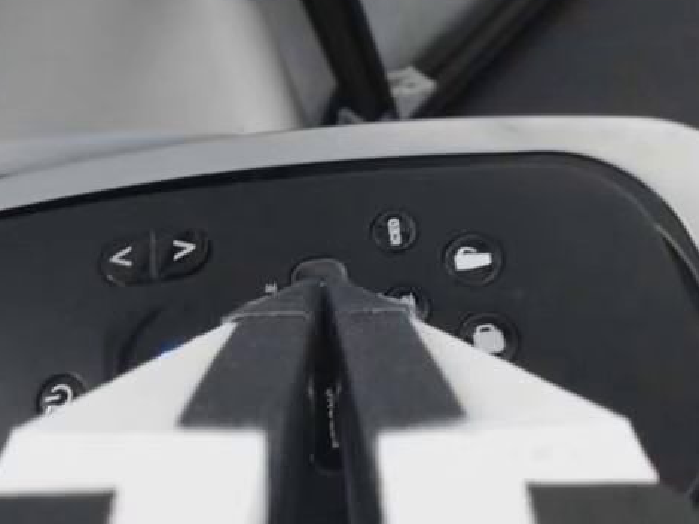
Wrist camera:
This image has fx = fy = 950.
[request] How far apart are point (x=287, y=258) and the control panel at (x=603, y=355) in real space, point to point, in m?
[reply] 0.060
